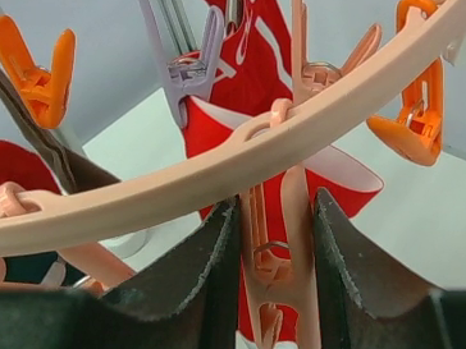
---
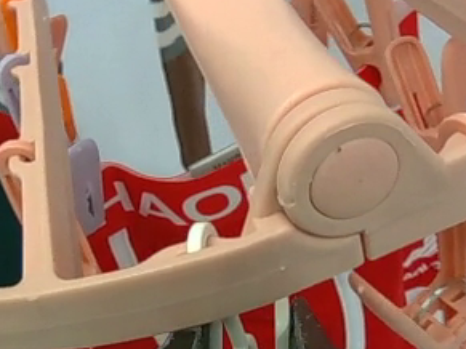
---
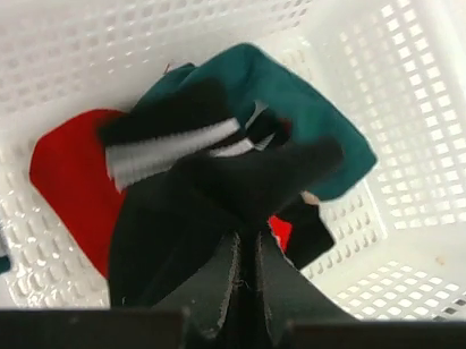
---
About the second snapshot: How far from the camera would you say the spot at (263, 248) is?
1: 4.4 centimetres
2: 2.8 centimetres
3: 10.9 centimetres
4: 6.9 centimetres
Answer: 3
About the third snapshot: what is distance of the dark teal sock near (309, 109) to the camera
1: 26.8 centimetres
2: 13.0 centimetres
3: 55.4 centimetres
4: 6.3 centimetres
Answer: 1
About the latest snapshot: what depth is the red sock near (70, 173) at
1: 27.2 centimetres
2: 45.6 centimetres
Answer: 1
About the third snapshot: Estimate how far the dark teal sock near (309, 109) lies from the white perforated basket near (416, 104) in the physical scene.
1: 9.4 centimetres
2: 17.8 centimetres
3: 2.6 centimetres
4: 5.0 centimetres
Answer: 1
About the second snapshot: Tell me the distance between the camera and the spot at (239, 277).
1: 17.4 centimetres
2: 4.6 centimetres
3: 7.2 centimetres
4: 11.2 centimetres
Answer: 4
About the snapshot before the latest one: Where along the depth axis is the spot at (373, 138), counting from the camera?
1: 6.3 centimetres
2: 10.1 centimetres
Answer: 2
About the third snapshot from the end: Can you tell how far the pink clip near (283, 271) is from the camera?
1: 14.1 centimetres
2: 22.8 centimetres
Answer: 1
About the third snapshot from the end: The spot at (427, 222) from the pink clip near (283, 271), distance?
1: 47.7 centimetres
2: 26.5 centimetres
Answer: 1
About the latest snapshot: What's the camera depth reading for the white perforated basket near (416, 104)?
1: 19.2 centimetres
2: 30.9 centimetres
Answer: 2
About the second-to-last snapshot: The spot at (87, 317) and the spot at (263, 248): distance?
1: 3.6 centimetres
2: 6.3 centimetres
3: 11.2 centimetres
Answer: 1
